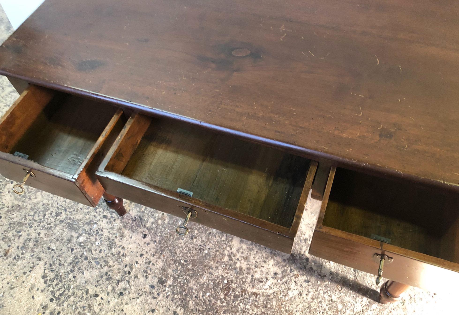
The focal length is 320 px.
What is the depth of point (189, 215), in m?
0.725
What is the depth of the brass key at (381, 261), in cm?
64.7
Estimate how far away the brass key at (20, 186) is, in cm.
76.3
